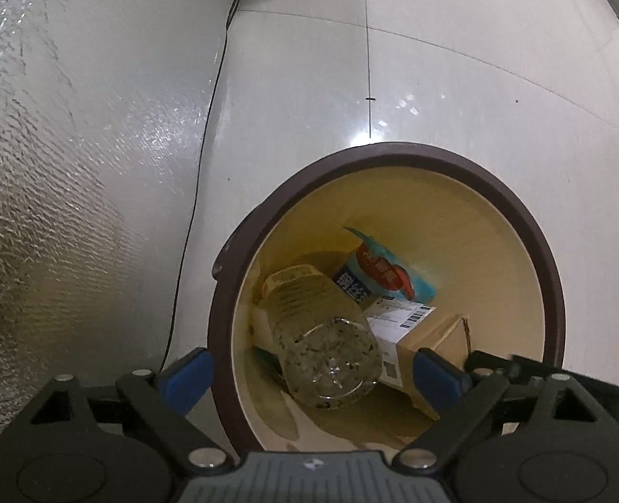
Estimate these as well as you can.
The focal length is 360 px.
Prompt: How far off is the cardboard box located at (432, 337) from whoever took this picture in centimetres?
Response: Approx. 24.6 centimetres.

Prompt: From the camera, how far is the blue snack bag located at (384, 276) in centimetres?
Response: Approx. 34.8 centimetres.

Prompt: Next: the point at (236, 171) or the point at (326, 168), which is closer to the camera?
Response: The point at (326, 168).

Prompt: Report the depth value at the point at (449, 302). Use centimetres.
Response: Approx. 32.7 centimetres.

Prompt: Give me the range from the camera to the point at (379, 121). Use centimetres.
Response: Approx. 51.1 centimetres.

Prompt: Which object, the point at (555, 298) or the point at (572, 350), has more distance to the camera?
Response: The point at (572, 350).

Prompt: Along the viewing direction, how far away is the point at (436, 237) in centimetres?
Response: Approx. 30.0 centimetres.

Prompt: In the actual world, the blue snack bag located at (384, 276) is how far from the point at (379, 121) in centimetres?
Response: Approx. 27.8 centimetres.

